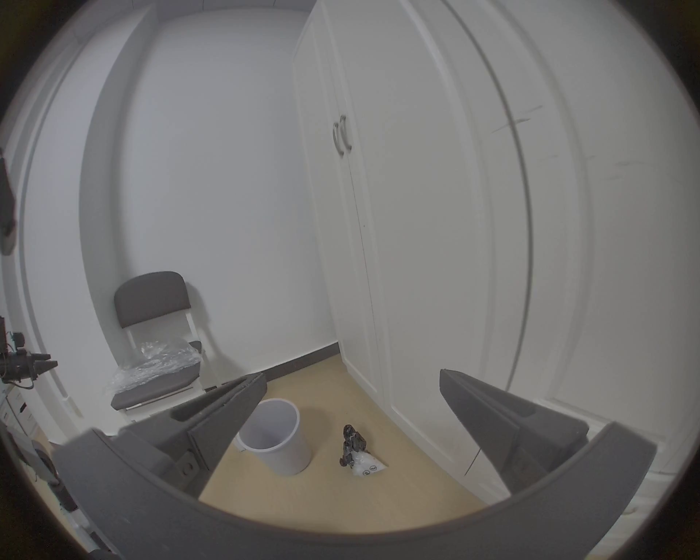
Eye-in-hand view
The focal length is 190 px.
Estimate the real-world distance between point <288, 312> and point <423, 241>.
They're about 909 millimetres apart.
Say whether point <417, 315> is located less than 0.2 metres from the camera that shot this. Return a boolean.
false
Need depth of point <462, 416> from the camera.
That's 67 millimetres.
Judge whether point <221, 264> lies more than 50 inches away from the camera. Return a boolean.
false
